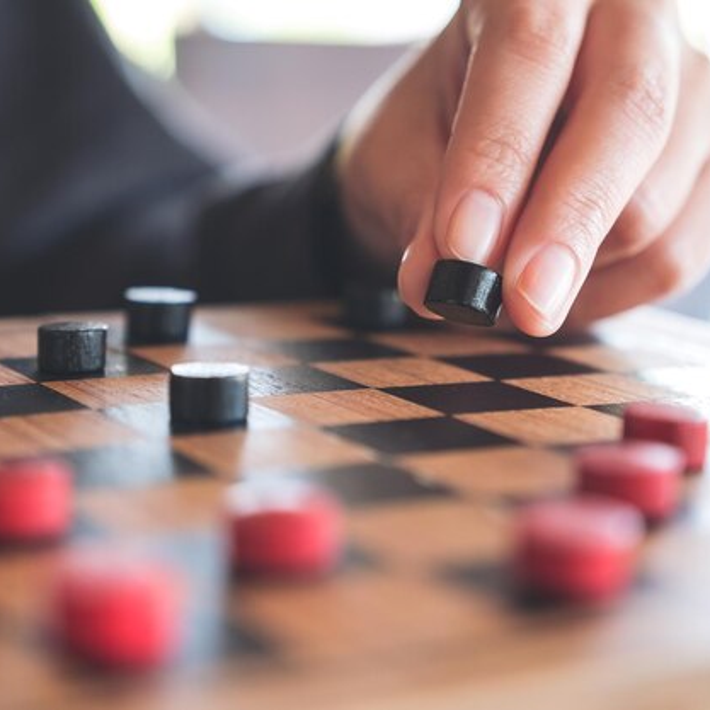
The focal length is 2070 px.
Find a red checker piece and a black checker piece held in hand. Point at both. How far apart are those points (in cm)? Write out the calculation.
Red checker piece: at (578, 547), depth ~ 23.7 cm
Black checker piece held in hand: at (465, 293), depth ~ 33.2 cm
Gap across the image ~ 3.3 cm
Depth gap = 33.2 - 23.7 = 9.5 cm
Distance = sqrt(gap across the image**2 + depth gap**2) = sqrt(3.3**2 + 9.5**2) = 10.1 cm
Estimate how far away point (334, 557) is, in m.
0.249
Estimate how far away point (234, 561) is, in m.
0.245
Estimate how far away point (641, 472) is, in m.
0.264
